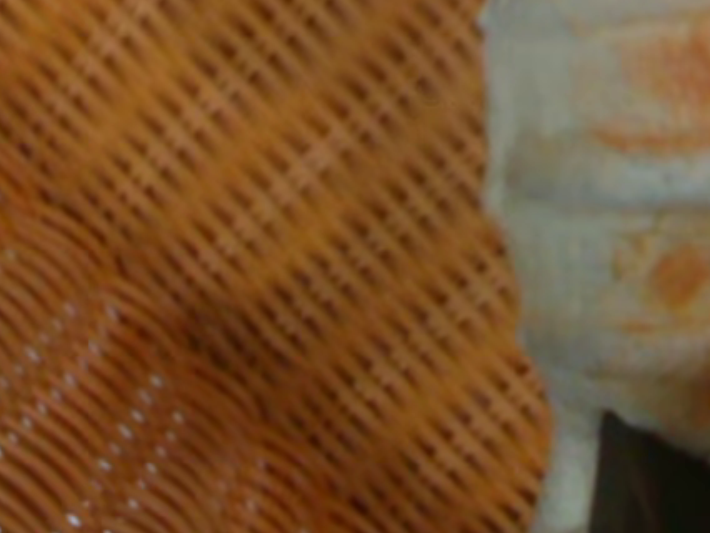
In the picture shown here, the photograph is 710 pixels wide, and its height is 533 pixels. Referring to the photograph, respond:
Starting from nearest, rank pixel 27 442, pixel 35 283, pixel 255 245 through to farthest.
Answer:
1. pixel 27 442
2. pixel 35 283
3. pixel 255 245

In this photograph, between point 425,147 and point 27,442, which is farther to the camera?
point 425,147

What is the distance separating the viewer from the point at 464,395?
23.5cm

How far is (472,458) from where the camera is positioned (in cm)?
23.8

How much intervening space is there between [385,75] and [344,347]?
6.2 cm

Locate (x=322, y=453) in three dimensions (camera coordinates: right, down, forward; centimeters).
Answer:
(-0.8, 4.3, 23.4)

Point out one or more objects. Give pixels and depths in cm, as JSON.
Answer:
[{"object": "basket weave", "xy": [137, 242], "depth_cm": 22.2}]

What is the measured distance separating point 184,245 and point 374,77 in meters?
0.056

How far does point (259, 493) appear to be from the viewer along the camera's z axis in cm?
21.4

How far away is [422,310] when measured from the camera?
0.230 meters

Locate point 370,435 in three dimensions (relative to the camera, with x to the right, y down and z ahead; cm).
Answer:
(0.4, 3.9, 23.5)

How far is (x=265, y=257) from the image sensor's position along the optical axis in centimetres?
22.5

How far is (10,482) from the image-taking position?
16.9 centimetres

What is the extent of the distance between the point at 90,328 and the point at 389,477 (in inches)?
3.05

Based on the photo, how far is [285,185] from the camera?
0.223 meters

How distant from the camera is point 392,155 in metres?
0.224

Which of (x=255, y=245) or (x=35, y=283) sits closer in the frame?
(x=35, y=283)

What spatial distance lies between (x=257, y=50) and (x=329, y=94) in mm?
18
